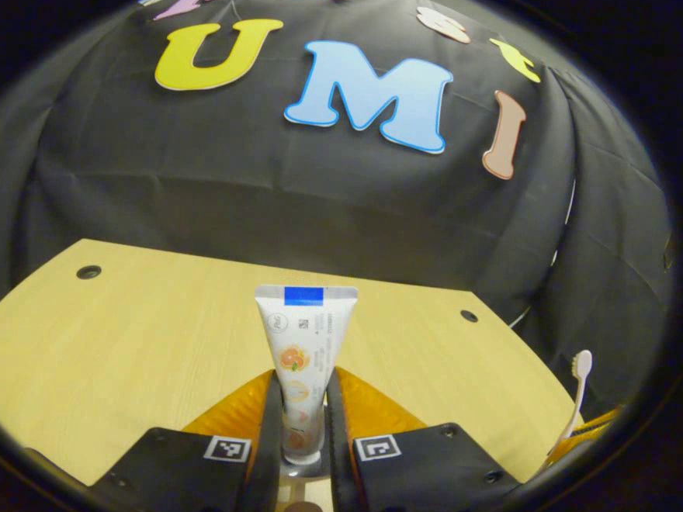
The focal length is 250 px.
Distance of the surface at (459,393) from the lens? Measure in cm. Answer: I'd say 30.1 cm.
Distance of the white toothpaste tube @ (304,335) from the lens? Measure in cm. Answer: I'd say 10.1 cm.
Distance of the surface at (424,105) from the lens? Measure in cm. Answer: I'd say 44.0 cm.
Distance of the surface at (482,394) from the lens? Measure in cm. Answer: I'd say 30.4 cm.
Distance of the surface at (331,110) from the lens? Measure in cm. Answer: I'd say 42.4 cm.
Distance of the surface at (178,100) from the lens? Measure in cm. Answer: I'd say 32.7 cm.
